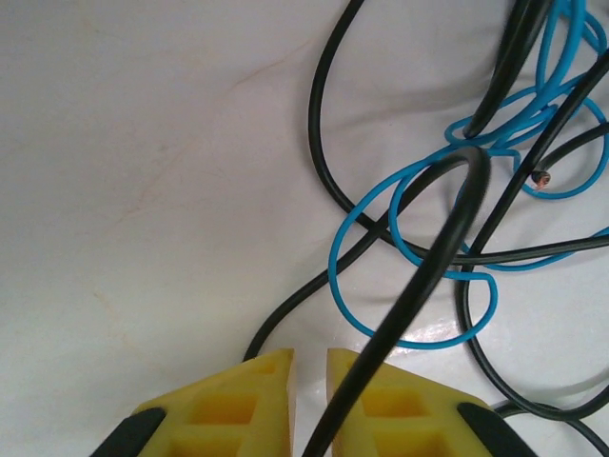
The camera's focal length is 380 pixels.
> Guess how far point (41, 30) is from the lens. (Unit: inches) Number only.
3.5
> What distance is there between point (284, 316) and point (113, 407)? (Unit: inches) Number only.
2.1
> Work out how far point (246, 342) is from the camera's viewpoint. (Unit: inches) Number only.
4.2
> In this picture, how far from the camera is point (131, 374)? (Unit: inches) Number only.
4.0
> What's the z-distance of point (46, 33) from the camera? (Unit: inches) Number only.
3.5
> In this picture, how far from the camera is point (284, 316)? (Unit: inches) Number only.
4.2
